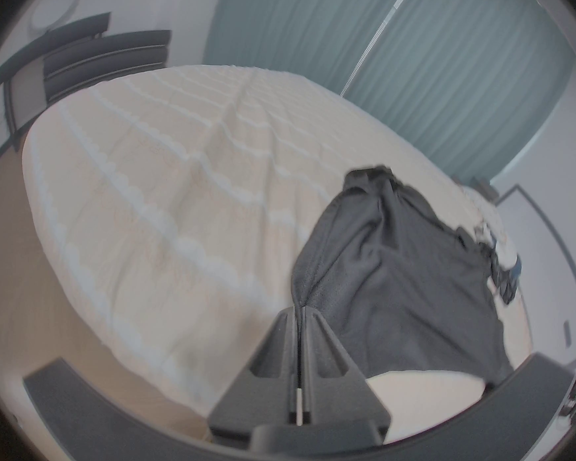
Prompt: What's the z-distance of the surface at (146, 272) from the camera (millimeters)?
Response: 99 mm

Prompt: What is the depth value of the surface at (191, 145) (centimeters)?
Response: 17.9 cm

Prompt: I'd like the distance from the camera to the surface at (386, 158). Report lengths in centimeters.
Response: 43.3 cm

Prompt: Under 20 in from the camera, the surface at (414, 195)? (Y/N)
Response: Y

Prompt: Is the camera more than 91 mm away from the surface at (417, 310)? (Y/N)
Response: Y

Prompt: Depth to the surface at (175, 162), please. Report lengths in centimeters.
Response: 15.8 cm

